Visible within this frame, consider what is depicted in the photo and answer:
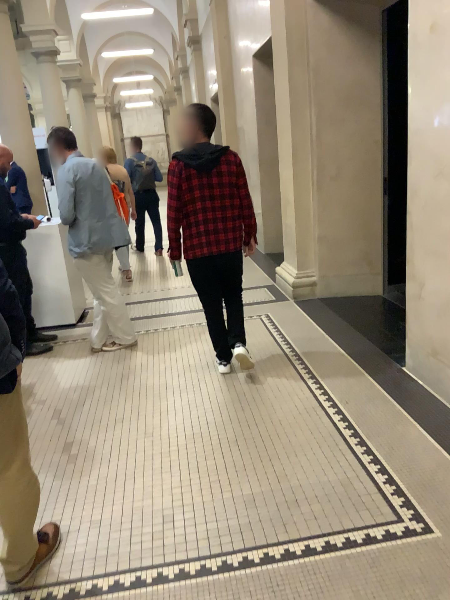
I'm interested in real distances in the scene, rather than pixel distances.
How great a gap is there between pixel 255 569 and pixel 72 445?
1331mm

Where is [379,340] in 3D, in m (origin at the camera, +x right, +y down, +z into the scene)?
(1.18, 0.32, 3.83)

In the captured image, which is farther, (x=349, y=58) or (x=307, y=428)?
(x=349, y=58)

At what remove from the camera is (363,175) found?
465cm

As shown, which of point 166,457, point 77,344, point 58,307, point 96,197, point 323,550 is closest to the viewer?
point 323,550

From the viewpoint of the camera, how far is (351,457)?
2.43 metres

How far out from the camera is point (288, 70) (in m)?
4.59

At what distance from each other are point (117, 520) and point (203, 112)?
2330 millimetres

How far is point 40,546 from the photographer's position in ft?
6.52

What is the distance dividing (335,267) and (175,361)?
6.55 feet

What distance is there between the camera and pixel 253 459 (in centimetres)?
249

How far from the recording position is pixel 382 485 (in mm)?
2203

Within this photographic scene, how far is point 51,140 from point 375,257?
310 cm

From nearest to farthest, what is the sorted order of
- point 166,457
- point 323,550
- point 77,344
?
point 323,550
point 166,457
point 77,344

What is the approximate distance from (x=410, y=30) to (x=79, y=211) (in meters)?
2.44

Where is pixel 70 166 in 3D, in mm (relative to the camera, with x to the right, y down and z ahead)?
(-1158, -981, 3723)

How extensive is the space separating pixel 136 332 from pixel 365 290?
2.27 meters

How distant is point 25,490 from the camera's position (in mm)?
1734

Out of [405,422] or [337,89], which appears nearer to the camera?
[405,422]

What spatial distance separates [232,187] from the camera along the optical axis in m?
3.12

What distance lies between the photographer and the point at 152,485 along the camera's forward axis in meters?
2.36

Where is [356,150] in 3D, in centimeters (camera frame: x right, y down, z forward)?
(120, -136, 459)
